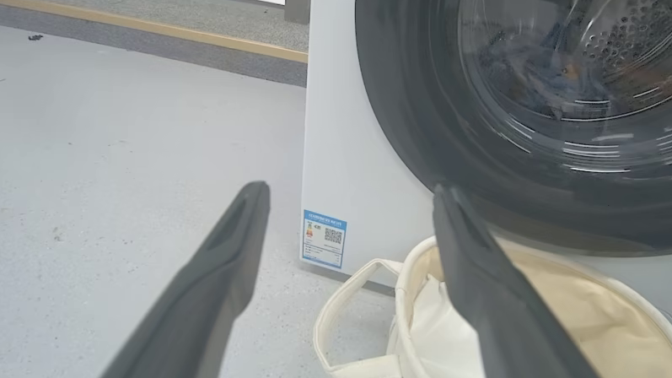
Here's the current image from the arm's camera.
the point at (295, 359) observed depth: 61.6cm
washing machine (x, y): (346, 135)
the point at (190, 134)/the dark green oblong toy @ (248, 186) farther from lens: dark green oblong toy not found
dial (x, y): no dial in view
